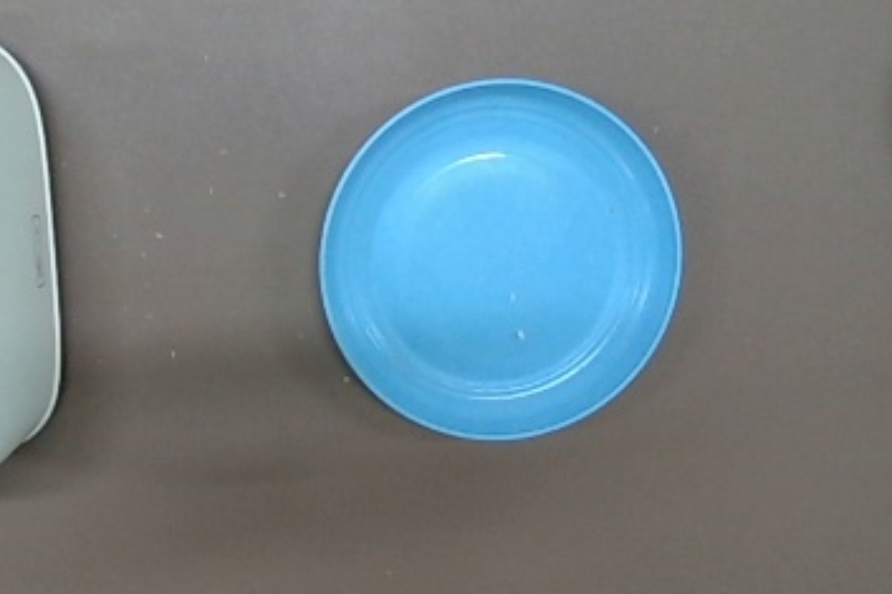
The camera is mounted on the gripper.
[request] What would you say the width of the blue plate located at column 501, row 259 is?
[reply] 19.7 cm.
